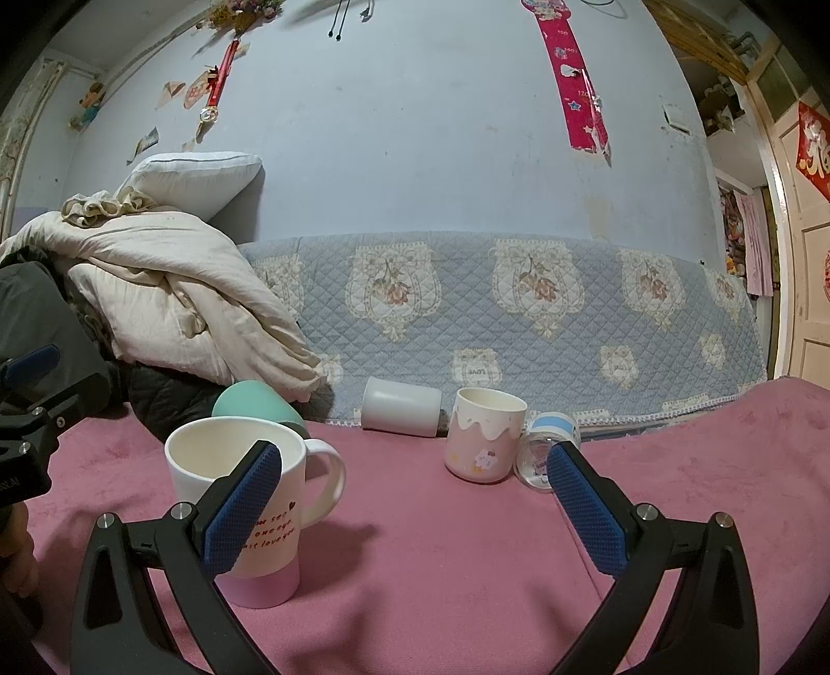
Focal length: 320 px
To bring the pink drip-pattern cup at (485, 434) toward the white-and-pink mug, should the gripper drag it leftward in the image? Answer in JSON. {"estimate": "yes"}
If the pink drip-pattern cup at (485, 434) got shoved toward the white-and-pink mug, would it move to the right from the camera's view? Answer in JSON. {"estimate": "no"}
